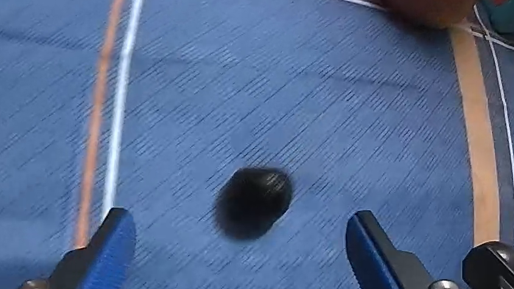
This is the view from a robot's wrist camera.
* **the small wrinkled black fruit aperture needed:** 2.5 centimetres
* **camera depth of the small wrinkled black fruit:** 13.8 centimetres
